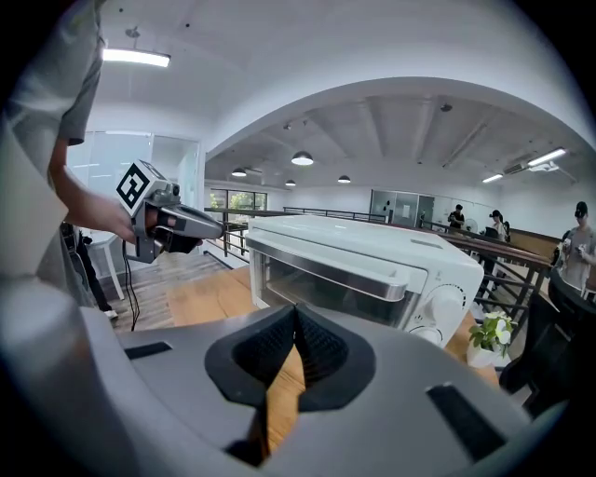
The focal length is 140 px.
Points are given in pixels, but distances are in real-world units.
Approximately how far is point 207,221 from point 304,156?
3326mm

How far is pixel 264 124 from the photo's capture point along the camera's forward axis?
1548 millimetres

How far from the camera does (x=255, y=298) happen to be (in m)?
0.378

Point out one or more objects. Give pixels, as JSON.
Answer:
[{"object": "silver handle", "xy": [345, 274]}]

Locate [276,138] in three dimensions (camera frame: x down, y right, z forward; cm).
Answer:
(-296.9, -68.6, 374.8)

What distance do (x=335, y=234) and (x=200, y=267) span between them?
2670 mm

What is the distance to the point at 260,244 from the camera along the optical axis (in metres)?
0.245

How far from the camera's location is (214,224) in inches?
8.04

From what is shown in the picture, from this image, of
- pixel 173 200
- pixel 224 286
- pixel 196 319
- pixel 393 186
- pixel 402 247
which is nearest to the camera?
pixel 402 247

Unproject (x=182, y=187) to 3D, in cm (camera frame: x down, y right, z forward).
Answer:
(-117.3, -281.5, 275.4)

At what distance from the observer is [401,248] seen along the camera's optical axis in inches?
5.87

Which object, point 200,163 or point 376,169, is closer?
point 200,163

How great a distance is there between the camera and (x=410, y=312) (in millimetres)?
145

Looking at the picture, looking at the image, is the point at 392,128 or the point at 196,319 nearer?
the point at 196,319

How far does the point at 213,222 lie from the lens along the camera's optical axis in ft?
0.705

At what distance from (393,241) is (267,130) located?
14.809 ft

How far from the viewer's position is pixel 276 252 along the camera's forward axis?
8.72 inches

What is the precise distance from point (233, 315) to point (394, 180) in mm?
6084
